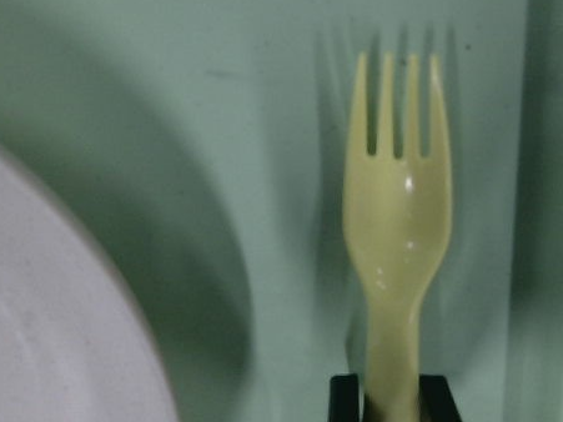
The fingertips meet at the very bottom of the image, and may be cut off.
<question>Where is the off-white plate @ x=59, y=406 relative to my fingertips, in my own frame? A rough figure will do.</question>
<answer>90 mm left, 2 mm up, 2 mm back</answer>
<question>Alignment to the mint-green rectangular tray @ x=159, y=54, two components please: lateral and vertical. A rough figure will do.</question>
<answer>53 mm left, 94 mm up</answer>
